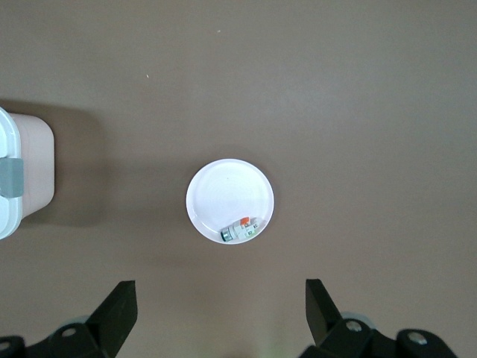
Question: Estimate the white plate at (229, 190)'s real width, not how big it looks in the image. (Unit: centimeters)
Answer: 18.4cm.

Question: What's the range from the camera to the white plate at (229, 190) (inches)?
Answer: 24.1in.

